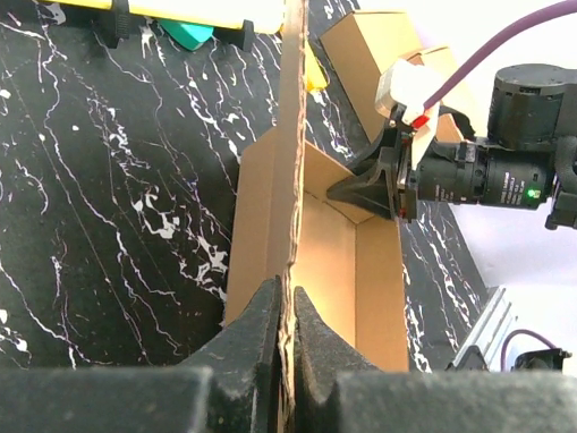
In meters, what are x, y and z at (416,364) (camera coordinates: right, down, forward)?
(0.162, 0.187, 0.550)

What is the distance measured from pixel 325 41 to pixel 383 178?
0.289 metres

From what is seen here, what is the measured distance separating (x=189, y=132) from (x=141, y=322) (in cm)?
18.2

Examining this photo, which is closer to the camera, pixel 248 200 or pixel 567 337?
pixel 248 200

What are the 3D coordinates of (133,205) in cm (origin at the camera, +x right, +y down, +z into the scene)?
(-12.2, -0.8, 35.1)

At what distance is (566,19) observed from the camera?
638mm

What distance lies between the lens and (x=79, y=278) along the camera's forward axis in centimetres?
30.5

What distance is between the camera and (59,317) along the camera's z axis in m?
0.287

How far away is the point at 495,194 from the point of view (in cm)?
38.5

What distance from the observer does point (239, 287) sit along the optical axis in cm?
37.2

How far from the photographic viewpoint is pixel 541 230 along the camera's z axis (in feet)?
2.415

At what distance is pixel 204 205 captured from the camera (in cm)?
40.0

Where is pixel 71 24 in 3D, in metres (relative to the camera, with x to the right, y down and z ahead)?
(-0.176, -0.156, 0.365)

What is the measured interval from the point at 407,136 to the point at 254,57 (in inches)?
9.02

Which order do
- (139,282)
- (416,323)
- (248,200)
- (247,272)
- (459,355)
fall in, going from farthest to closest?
(459,355) → (416,323) → (248,200) → (247,272) → (139,282)

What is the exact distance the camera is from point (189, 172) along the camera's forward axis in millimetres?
400

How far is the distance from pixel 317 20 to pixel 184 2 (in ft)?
0.917

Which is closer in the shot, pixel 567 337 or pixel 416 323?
pixel 416 323

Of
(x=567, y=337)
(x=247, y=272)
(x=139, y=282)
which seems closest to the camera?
(x=139, y=282)

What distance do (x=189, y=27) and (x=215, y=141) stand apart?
109 millimetres

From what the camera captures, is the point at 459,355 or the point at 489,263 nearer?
the point at 459,355

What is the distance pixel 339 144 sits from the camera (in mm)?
582

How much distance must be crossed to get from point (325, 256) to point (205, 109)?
0.196 m
